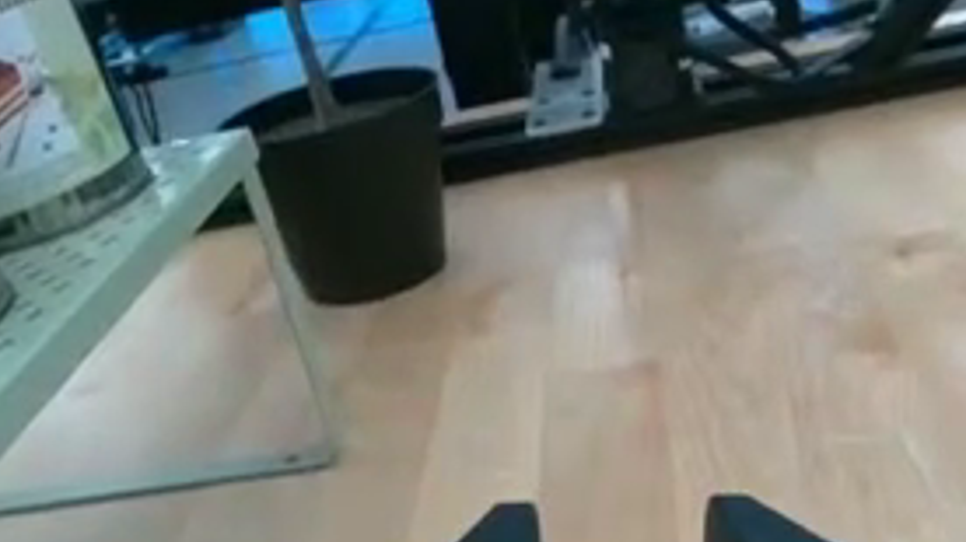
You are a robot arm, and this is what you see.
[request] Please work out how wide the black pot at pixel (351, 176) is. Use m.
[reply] 0.089 m
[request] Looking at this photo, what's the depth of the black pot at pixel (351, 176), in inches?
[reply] 21.9 in
